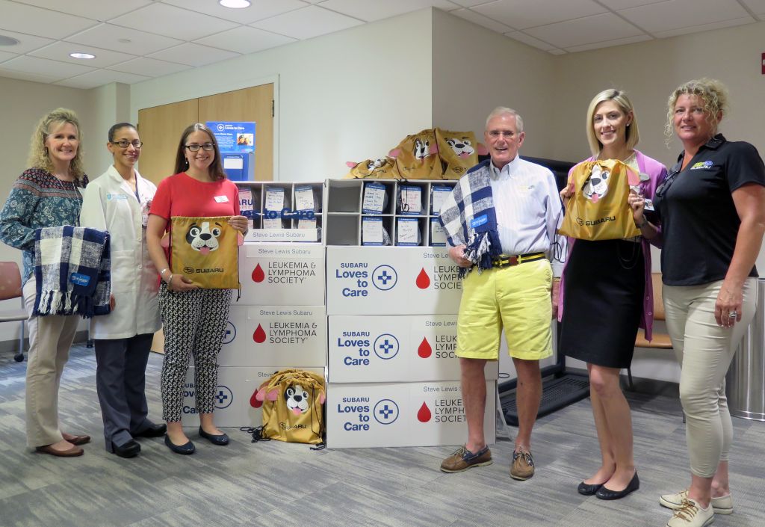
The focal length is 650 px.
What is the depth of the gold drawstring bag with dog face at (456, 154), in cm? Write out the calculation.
Edge pixels: (454, 130), (454, 180)
Actual size: about 28.6 cm
Apparent size = 180 - 130 = 50 px
Depth = focal length * actual size / apparent size = 650 * 28.6 / 50 = 371.8 cm
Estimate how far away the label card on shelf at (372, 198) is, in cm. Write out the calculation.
Edge pixels: (374, 182), (374, 214)
Actual size: about 16.3 cm
Apparent size = 214 - 182 = 32 px
Depth = focal length * actual size / apparent size = 650 * 16.3 / 32 = 331.1 cm
